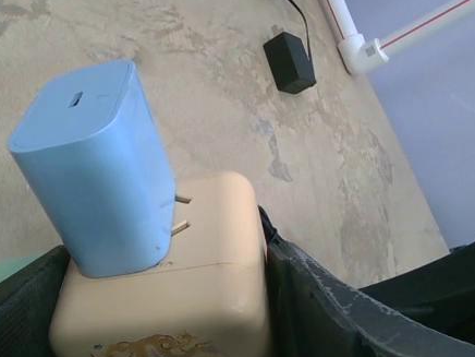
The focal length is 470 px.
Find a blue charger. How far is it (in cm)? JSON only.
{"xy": [84, 144], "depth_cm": 9.5}
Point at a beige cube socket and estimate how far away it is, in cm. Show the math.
Position in the image: (161, 332)
Endpoints: (54, 319), (266, 294)
Size in the image = sqrt((266 - 54)^2 + (319 - 294)^2) = 213 px
Actual size: about 5.1 cm
Depth = focal length * actual size / size in the image = 470 * 5.1 / 213 = 11.3 cm
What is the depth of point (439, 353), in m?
0.067
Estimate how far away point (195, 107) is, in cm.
32.8
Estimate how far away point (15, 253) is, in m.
0.195
